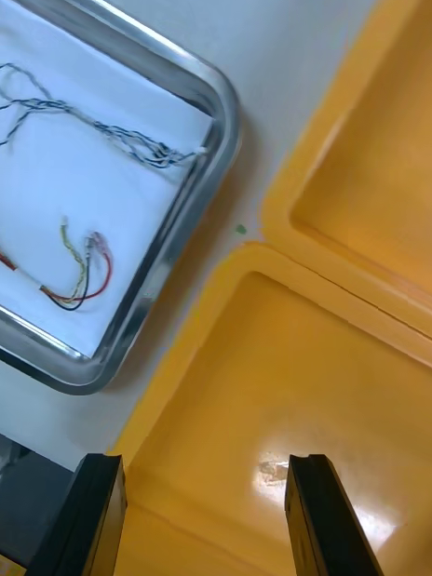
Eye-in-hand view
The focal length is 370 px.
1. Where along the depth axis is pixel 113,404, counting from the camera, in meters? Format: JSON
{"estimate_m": 0.324}
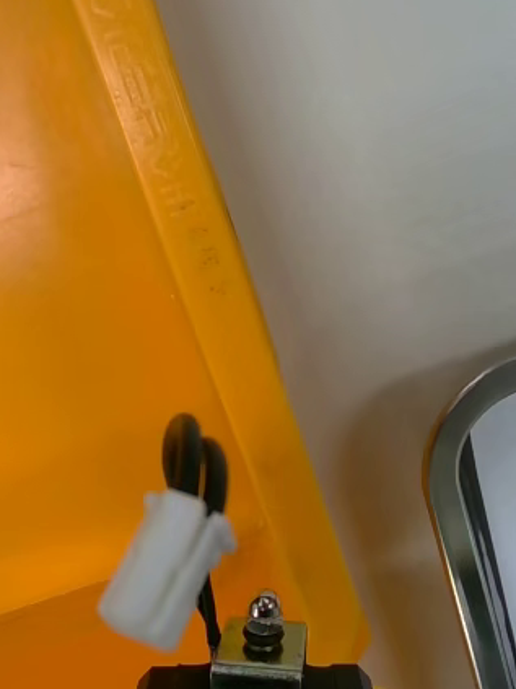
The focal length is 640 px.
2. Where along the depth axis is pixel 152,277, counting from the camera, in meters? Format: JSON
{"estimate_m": 0.216}
